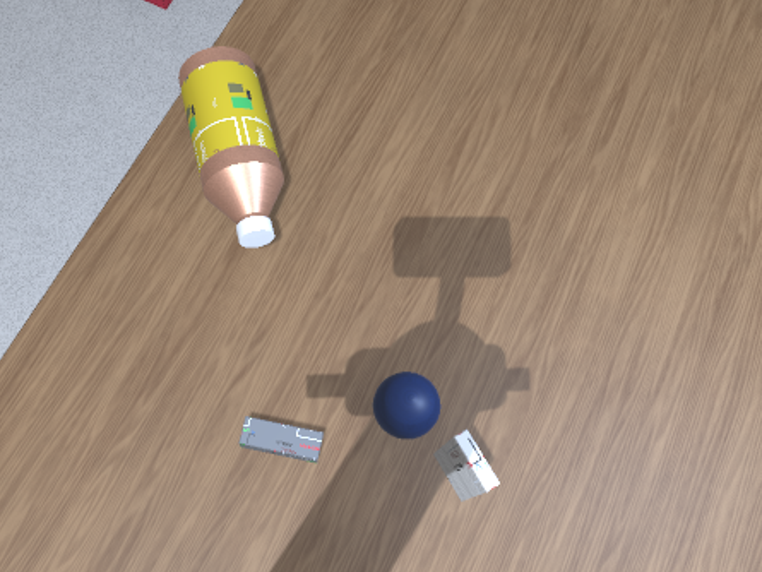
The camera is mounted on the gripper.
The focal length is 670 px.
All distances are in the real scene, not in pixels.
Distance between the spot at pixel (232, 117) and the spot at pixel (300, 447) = 27.6 cm
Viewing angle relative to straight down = 24 degrees
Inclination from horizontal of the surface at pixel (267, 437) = 1 degree
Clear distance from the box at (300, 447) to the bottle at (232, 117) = 14.4 cm
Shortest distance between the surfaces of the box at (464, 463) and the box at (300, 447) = 9.1 cm
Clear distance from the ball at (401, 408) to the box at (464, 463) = 1.5 cm
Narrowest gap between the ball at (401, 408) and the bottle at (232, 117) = 15.2 cm
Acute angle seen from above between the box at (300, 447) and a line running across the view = 10 degrees
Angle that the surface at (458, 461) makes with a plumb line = 1 degree
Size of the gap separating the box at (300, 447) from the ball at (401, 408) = 4.2 cm
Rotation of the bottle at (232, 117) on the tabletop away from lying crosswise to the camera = 74 degrees
